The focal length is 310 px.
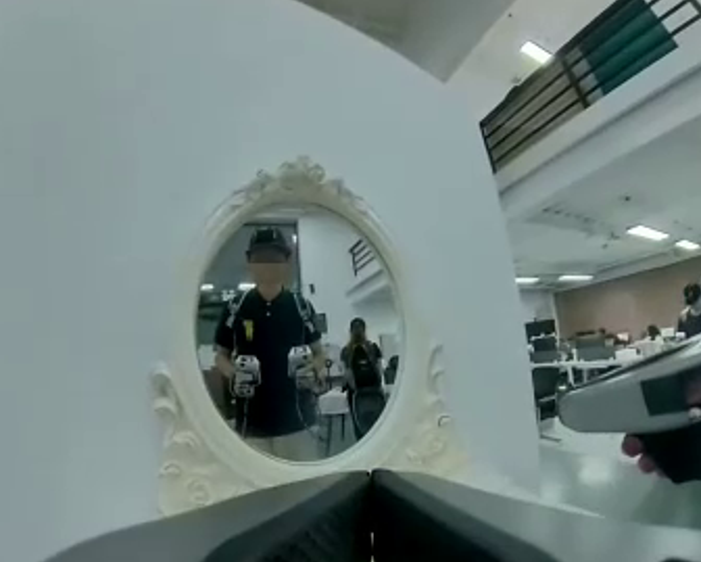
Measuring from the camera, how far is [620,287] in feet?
14.409

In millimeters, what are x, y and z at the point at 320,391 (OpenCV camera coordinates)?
(-69, 243, 668)

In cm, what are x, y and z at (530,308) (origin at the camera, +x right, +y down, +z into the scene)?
(304.1, 41.1, 484.3)

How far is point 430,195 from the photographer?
2.909 feet

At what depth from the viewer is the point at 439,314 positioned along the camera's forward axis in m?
0.784

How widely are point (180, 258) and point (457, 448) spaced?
0.773 metres

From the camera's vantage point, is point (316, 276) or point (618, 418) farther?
point (316, 276)

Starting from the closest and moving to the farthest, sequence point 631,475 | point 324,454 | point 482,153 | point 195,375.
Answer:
point 195,375
point 324,454
point 482,153
point 631,475

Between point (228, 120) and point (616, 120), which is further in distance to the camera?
point (616, 120)

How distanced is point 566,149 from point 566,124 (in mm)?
230

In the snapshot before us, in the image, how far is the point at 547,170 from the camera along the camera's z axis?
276.5 centimetres

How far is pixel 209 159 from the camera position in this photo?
2.237 ft

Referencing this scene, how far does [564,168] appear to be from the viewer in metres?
2.590

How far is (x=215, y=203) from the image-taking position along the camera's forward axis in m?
0.661

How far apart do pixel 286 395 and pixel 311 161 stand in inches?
20.59

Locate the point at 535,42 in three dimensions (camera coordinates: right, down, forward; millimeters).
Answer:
(2411, -3304, 3409)

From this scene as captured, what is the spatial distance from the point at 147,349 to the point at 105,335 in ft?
0.303

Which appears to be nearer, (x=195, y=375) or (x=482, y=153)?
(x=195, y=375)

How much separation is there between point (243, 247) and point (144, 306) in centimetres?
23.5

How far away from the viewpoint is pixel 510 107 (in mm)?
3224

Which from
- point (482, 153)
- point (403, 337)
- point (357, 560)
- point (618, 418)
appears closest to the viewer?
point (357, 560)

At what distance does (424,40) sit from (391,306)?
191.65 inches

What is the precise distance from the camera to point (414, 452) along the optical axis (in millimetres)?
656
